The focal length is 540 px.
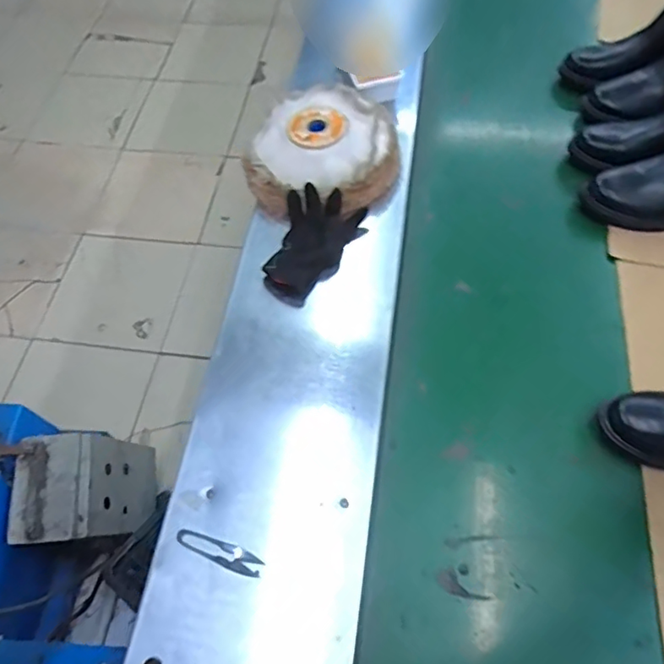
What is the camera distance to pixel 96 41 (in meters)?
2.266

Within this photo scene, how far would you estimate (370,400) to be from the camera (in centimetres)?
67.4

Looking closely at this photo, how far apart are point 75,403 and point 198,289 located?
0.472 metres

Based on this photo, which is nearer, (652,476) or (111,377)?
(652,476)

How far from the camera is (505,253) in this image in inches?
31.76

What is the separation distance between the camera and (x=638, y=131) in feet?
2.577

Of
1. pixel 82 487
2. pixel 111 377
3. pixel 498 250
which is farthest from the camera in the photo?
pixel 111 377

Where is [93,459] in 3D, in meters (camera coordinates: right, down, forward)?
(-0.481, 0.256, 1.091)

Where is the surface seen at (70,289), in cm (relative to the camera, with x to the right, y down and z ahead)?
(-83.4, -13.6, 172.7)

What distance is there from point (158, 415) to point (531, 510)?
1.096 meters

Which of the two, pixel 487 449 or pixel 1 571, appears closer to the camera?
pixel 487 449

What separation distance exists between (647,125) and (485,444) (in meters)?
0.523

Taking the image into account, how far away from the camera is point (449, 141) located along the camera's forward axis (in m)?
0.901

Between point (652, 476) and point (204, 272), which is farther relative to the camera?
point (204, 272)

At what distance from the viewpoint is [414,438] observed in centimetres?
65.9

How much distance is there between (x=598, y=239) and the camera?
0.800 m

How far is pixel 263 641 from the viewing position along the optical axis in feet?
1.811

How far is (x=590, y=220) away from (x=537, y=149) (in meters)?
0.171

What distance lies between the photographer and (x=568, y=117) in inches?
37.28

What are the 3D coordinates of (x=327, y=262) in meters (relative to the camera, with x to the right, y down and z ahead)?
(-0.006, -0.097, 0.751)

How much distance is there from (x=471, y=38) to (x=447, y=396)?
0.717 meters

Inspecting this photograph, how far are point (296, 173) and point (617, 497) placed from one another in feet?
1.958

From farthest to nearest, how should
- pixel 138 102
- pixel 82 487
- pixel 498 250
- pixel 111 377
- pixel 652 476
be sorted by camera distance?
1. pixel 138 102
2. pixel 111 377
3. pixel 82 487
4. pixel 498 250
5. pixel 652 476
